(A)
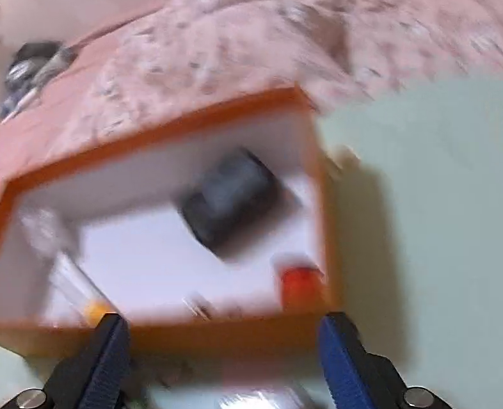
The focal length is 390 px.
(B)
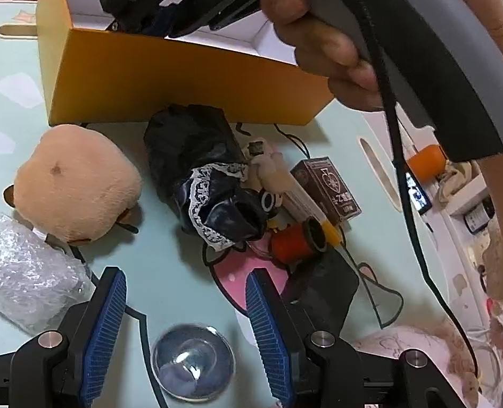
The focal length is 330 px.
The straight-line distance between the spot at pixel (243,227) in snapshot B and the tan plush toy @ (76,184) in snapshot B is 3.0 inches.
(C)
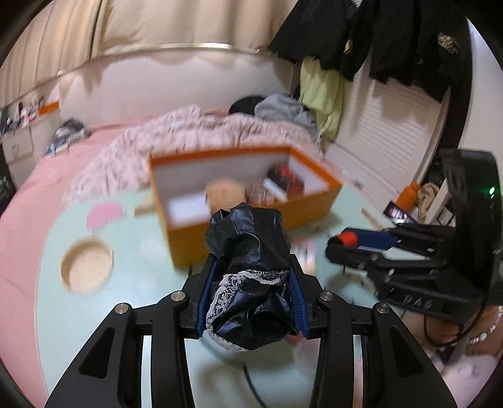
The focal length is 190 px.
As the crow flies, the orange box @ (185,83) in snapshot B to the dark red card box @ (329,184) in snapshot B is 5.2 inches.
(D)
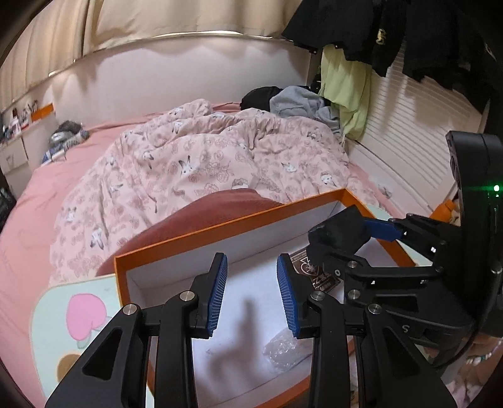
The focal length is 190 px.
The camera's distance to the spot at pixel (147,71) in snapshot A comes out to 29.5 inches.
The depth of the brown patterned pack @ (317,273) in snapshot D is 6.8 inches.
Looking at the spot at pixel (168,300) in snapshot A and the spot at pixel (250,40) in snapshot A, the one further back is the spot at pixel (250,40) in snapshot A.
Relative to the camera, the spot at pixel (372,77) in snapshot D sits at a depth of 24.9 inches.
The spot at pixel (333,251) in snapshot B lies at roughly 7.9 inches from the camera.
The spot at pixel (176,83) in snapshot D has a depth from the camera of 37.2 inches.
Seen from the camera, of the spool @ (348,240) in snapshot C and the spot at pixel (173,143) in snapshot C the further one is the spot at pixel (173,143) in snapshot C.
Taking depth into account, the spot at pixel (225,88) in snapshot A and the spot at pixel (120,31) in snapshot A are 37.9 inches apart.
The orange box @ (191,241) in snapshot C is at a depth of 6.4 inches.
